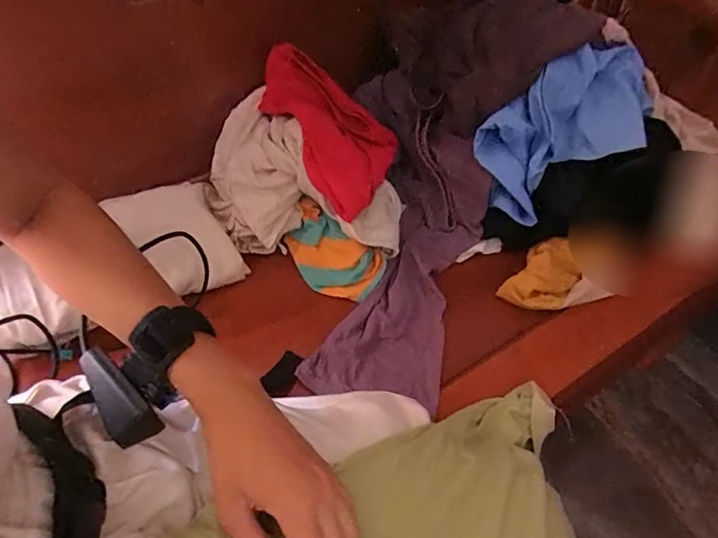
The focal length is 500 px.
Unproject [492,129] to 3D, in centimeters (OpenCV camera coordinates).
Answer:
(15.4, -16.0, 57.6)

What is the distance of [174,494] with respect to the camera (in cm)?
34.6

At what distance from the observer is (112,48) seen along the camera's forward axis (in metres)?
0.584

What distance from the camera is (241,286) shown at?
633mm

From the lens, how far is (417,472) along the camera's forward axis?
37.5 centimetres

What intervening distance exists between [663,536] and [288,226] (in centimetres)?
81.8

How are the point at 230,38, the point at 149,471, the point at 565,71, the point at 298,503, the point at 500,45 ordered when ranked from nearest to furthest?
1. the point at 298,503
2. the point at 149,471
3. the point at 565,71
4. the point at 230,38
5. the point at 500,45

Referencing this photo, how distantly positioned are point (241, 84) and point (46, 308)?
0.379 m

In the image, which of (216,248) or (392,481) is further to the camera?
(216,248)

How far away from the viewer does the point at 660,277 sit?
0.623 m

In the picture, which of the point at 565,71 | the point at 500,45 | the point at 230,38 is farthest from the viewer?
the point at 500,45

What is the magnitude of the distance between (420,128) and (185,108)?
31.3 cm

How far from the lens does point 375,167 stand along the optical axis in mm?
636

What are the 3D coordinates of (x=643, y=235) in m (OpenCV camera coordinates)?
(0.368, -0.042, 0.629)

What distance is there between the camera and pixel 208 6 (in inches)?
24.06

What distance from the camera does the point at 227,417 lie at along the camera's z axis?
1.020 feet

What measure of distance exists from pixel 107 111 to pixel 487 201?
1.543 ft

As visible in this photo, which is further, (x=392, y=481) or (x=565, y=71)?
(x=565, y=71)

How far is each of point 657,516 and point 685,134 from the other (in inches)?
25.52

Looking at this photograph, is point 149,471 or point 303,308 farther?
point 303,308

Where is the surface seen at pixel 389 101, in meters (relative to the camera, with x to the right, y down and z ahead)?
(0.044, -0.226, 0.693)

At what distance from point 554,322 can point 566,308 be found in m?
0.024

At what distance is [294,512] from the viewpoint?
0.285 m
